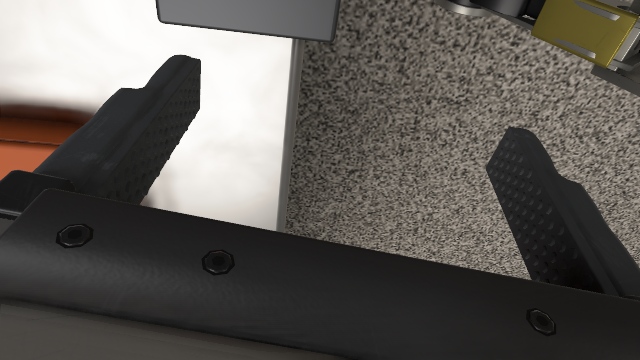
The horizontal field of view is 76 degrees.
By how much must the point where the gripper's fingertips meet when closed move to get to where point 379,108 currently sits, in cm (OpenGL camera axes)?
(18.2, 20.9, -118.2)

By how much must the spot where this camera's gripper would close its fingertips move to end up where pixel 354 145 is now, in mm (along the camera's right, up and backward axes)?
(109, 97, -1278)

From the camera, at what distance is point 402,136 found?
1408 millimetres

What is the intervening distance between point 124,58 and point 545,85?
52.16 inches

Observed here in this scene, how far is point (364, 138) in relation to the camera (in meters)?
1.410

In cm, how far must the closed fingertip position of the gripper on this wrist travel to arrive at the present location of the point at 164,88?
6.5

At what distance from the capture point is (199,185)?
1.267 ft

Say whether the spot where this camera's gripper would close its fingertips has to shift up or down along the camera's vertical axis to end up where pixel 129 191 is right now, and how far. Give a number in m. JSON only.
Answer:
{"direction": "down", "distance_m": 0.026}

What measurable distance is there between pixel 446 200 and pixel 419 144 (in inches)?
12.41

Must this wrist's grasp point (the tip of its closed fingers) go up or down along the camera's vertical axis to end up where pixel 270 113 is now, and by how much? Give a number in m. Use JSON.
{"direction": "up", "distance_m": 0.031}

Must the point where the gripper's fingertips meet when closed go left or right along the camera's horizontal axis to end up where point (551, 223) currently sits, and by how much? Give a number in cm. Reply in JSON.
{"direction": "right", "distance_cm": 5.2}

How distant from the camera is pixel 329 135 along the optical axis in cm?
139.8

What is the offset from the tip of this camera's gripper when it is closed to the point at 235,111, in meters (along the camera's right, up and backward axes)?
(-0.081, 0.033, -0.184)

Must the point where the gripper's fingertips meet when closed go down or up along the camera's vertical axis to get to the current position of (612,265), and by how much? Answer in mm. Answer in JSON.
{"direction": "down", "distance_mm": 43}

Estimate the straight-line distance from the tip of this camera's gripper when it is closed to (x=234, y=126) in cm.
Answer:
21.2

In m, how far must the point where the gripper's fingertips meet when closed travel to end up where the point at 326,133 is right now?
1.249

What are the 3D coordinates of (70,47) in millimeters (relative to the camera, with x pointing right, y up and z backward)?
(-180, 96, -296)

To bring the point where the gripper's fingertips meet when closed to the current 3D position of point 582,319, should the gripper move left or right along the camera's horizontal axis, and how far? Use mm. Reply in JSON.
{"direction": "right", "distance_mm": 30}

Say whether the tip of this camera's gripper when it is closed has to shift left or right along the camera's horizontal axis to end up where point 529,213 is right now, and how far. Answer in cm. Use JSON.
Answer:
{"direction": "right", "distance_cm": 5.1}

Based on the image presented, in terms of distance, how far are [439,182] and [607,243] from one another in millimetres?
1499
